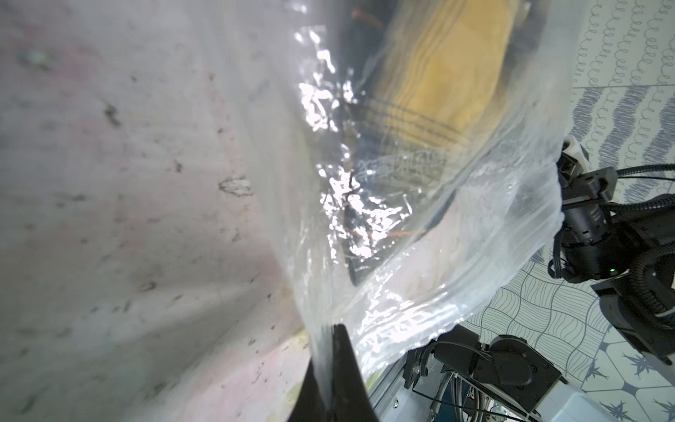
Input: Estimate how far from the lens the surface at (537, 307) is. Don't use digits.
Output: Fifty-five centimetres.
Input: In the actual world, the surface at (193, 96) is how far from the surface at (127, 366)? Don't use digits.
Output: Seven centimetres.
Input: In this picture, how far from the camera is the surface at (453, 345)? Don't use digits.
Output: Thirty-four centimetres.
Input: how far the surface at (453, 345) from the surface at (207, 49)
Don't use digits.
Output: Forty-one centimetres.
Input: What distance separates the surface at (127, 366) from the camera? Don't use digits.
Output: Seven centimetres.
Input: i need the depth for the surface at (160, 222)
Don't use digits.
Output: Six centimetres.
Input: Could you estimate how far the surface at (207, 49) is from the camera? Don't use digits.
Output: Six centimetres.
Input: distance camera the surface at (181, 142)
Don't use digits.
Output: Six centimetres.
